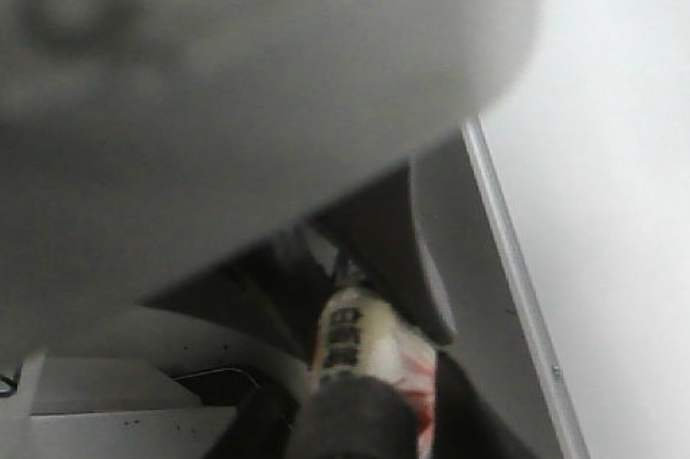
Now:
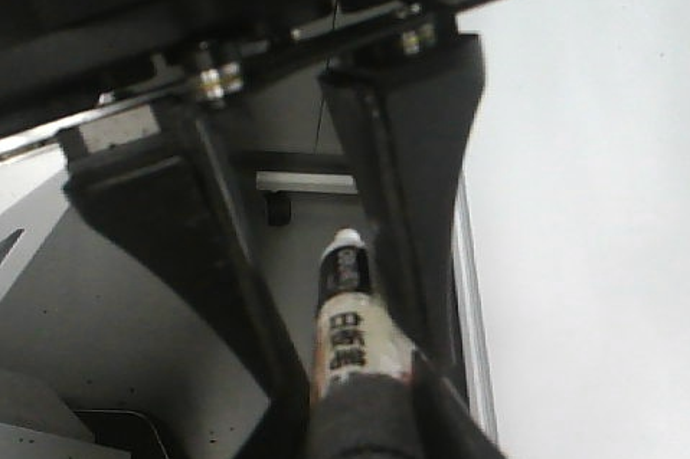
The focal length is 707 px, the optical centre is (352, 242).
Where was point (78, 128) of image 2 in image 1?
moved
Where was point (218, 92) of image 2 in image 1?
moved
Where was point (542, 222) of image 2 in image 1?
[554, 112]
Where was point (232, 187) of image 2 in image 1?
moved
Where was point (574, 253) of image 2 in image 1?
[591, 139]
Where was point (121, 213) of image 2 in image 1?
moved
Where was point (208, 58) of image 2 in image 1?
moved
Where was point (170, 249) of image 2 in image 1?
moved
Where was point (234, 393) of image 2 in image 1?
hidden
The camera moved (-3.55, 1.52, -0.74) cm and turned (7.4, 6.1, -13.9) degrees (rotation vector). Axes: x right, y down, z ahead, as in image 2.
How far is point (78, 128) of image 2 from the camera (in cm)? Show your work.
In image 1: it moved, so can't triangulate
Estimated depth ≈ 12.1 cm
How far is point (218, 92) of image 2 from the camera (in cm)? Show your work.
In image 1: it moved, so can't triangulate
Estimated depth ≈ 11.6 cm
